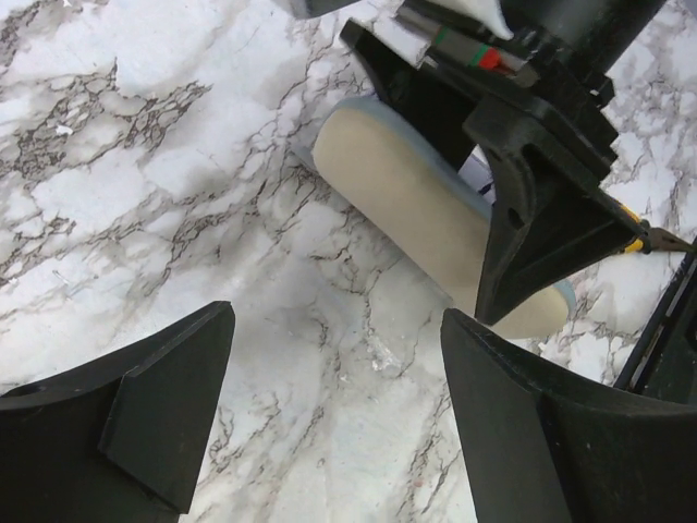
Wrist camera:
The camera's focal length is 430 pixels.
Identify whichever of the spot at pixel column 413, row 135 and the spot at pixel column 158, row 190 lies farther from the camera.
The spot at pixel column 158, row 190.

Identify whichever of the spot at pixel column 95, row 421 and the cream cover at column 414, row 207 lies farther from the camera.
The cream cover at column 414, row 207.

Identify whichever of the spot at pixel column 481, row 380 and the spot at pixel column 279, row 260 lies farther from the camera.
The spot at pixel column 279, row 260.

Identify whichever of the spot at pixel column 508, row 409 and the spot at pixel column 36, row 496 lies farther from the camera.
The spot at pixel column 508, row 409.

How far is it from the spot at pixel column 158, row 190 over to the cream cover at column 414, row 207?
15.7 centimetres.

